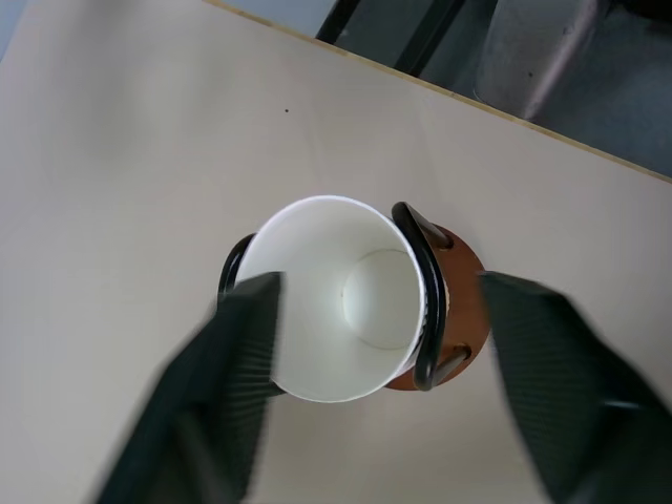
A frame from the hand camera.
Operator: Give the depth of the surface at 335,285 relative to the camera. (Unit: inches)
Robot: 8.7 in
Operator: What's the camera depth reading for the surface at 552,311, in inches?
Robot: 2.9 in
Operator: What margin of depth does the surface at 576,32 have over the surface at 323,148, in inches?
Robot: 2.7 in
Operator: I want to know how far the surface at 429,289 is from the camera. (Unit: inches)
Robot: 5.4 in
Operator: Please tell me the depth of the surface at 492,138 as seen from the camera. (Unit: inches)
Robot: 9.6 in
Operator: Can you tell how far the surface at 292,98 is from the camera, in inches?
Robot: 11.9 in
